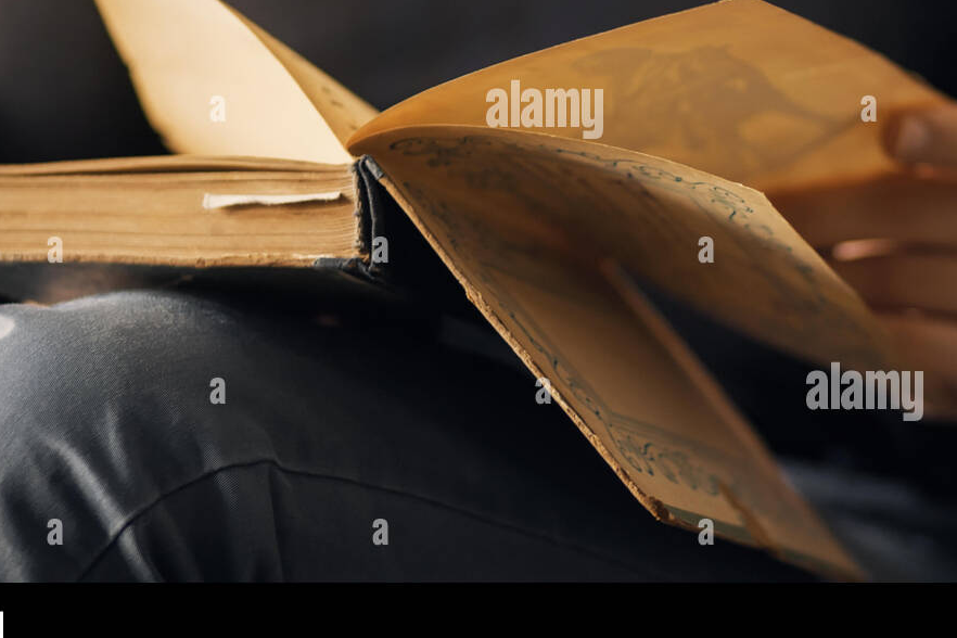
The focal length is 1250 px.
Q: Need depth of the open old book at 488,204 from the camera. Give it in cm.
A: It's about 35.4 cm away.
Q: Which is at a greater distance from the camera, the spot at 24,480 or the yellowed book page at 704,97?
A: My answer is the yellowed book page at 704,97.
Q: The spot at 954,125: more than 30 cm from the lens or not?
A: Yes.
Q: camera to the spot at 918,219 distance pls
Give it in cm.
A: Somewhere near 50.3 cm.
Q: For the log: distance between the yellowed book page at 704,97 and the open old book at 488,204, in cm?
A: Estimated: 6.8 cm.
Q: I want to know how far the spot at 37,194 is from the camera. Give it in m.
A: It's roughly 0.347 m from the lens.
